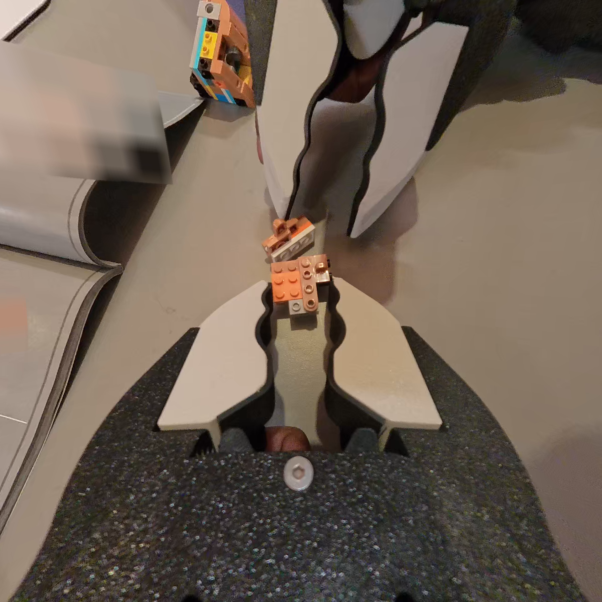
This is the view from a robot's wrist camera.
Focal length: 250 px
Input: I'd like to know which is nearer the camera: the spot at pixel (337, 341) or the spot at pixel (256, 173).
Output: the spot at pixel (337, 341)
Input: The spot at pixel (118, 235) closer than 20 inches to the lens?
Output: yes
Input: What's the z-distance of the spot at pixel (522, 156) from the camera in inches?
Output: 7.3 inches
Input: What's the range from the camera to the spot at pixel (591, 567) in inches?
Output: 4.6 inches
